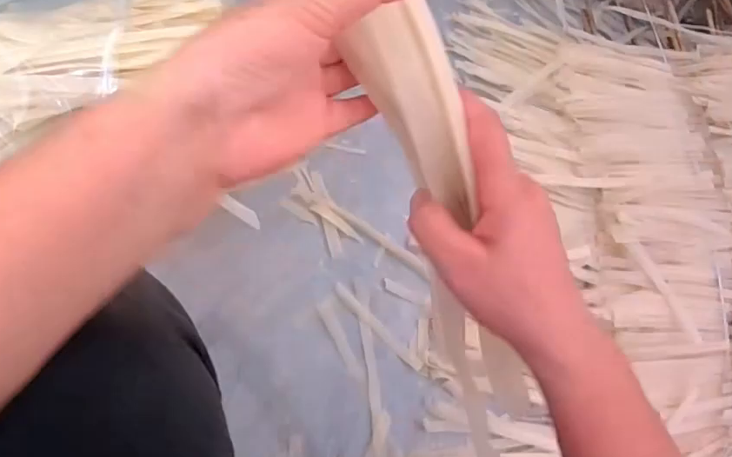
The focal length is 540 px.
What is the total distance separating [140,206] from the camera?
0.589 ft

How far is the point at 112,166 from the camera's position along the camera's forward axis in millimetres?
167

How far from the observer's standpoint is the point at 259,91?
7.67 inches

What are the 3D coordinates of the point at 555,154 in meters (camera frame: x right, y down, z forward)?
(0.353, -0.142, 0.940)

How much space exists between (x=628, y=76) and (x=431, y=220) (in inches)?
37.71

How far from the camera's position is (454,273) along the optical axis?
0.27 metres

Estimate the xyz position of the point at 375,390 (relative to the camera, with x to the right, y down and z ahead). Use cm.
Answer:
(1.8, 22.9, 73.9)

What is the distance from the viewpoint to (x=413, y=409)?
746 millimetres

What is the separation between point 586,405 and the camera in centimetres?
24.3

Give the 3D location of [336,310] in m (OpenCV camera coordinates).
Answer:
(-0.042, 0.117, 0.761)

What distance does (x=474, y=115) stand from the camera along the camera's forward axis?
27.0 cm

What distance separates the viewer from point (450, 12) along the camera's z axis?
1014 mm

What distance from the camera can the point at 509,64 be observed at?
101.6 cm
